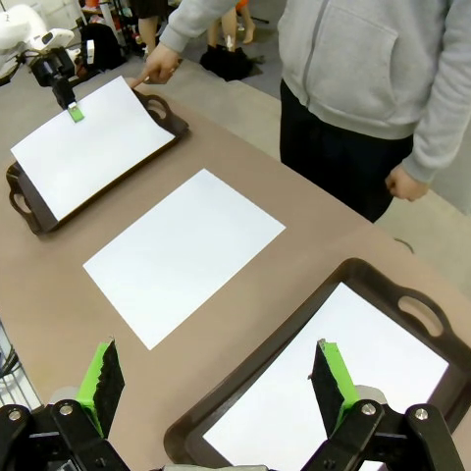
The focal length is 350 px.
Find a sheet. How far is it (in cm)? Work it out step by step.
Position in the image: (186, 247)
Edges: (116, 308), (244, 196)
Size in pixels = √((244 - 116)² + (308 - 196)²) = 170 px
True size ≈ 29.3 cm
Distance from the camera = focal length · true size / size in pixels = 350 · 29.3 / 170 = 60.3 cm
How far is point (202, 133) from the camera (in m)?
0.736
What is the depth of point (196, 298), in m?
0.539
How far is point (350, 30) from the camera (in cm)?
47.2
